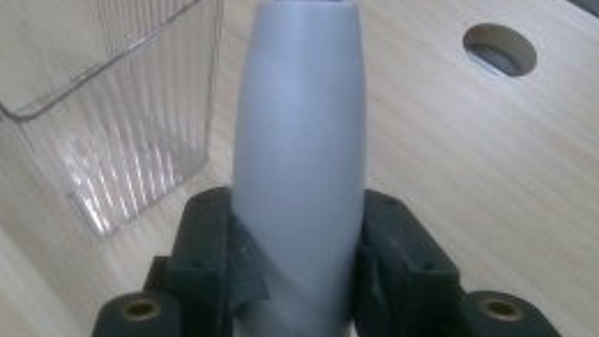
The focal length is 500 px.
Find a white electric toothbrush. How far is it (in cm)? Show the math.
Location: (300, 141)
Endpoints: (233, 191), (361, 196)
Apparent size = √((361 − 233)² + (196 − 191)²) = 128 px
Real size ≈ 2.3 cm
Depth = focal length × real size / apparent size = 500 × 2.3 / 128 = 9.0 cm
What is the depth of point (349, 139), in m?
0.085
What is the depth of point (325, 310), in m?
0.090
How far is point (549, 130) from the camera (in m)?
0.295
